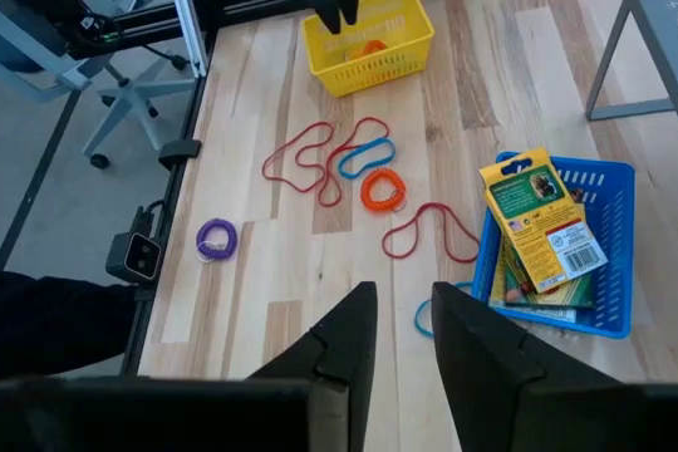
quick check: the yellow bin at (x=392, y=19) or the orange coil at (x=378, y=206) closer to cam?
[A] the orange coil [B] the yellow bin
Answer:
[A]
